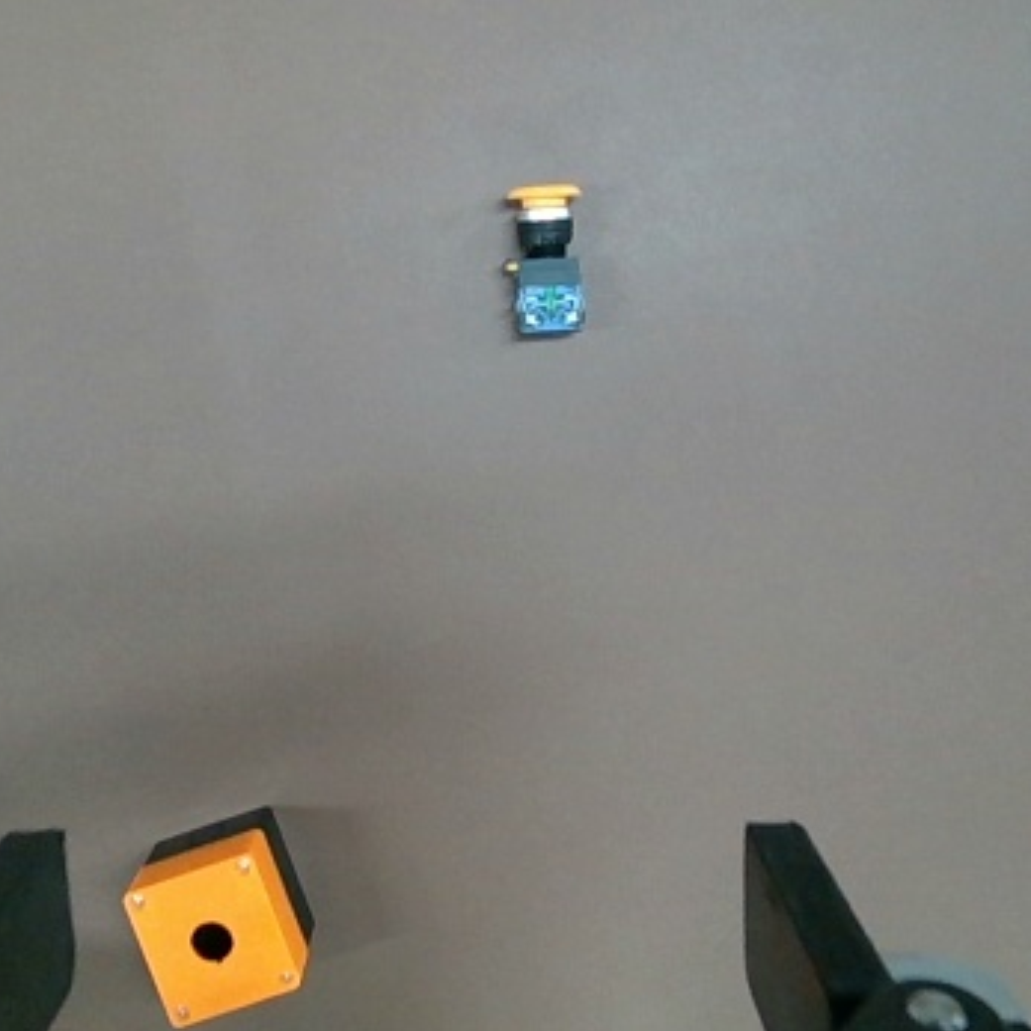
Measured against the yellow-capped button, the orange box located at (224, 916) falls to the left in the image.
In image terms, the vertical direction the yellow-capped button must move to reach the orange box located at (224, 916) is down.
